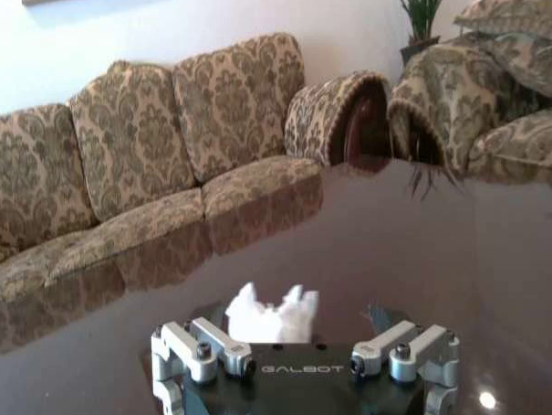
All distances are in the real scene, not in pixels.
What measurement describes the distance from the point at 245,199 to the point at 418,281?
0.86 meters

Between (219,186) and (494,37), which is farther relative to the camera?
(219,186)

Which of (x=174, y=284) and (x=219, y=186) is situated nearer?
(x=174, y=284)

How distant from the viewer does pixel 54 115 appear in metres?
1.51

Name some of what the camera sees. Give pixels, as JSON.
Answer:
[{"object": "tissue", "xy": [270, 320]}]

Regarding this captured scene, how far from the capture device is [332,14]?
2.07 meters

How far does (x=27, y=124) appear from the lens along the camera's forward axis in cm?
146.5

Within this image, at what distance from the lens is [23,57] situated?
64.94 inches

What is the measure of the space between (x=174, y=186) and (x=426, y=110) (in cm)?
121.3

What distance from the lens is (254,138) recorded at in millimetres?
1665

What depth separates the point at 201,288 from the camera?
464 millimetres

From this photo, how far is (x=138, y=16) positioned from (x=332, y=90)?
1.28m

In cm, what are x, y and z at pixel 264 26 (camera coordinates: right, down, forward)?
(-7.8, -89.0, 196.1)

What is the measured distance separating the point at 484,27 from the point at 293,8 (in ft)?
4.16

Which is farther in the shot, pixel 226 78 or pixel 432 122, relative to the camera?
pixel 226 78

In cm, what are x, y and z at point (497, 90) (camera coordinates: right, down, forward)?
(72.9, -28.7, 96.9)

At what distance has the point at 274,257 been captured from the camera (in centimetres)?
48.8

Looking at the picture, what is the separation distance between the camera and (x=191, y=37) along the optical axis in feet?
6.11
